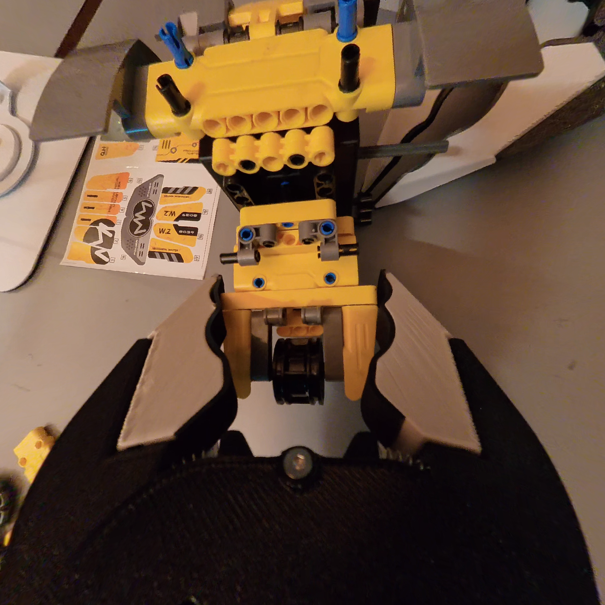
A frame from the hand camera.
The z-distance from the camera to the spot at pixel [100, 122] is 7.1 cm.
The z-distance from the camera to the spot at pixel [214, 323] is 9.7 cm.
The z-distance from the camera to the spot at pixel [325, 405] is 17.2 cm.
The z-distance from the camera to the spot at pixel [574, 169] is 17.4 cm.
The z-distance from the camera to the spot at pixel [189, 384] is 7.3 cm.
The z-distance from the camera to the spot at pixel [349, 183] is 10.4 cm.
